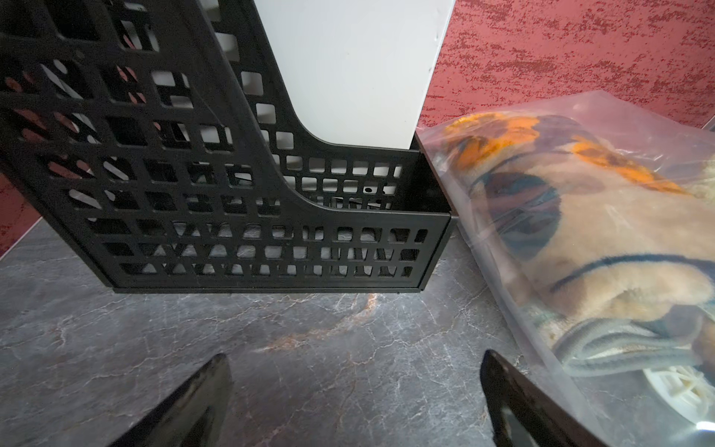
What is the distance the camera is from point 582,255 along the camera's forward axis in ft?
0.537

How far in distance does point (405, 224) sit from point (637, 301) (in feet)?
0.457

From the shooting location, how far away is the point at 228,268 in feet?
0.640

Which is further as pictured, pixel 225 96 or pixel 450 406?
pixel 450 406

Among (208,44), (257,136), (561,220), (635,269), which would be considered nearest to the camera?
(208,44)

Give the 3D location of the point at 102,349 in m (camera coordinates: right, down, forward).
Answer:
(-0.173, 0.082, 0.171)

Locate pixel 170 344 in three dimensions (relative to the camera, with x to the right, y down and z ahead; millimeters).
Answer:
(-131, 82, 178)

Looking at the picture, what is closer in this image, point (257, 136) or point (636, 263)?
point (257, 136)

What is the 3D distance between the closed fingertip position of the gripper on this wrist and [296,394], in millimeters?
100

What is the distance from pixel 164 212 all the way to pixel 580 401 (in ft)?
1.031

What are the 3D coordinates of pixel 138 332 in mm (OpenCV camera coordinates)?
(-157, 76, 181)

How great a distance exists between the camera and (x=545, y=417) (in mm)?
64

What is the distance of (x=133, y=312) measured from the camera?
7.47 inches

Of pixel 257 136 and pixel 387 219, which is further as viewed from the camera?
pixel 387 219

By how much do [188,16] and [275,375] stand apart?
0.190 metres

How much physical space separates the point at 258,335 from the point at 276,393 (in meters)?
0.041

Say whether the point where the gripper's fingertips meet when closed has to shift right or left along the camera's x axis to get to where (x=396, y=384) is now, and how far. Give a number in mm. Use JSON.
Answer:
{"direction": "right", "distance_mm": 29}

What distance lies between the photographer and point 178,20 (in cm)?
9.6

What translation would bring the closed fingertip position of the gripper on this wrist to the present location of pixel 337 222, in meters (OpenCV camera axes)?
(-0.012, -0.049, 0.074)

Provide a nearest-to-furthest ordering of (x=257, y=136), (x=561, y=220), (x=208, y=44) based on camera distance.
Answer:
1. (x=208, y=44)
2. (x=257, y=136)
3. (x=561, y=220)

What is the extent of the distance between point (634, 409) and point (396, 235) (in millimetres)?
213

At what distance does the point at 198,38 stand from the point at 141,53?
2.5cm

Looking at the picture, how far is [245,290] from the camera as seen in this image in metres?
0.209

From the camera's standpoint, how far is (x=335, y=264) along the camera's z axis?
0.197 metres

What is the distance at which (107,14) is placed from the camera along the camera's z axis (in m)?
0.093

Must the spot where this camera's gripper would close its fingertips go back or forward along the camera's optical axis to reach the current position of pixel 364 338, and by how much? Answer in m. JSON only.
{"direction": "forward", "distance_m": 0.103}

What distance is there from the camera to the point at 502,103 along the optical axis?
454mm
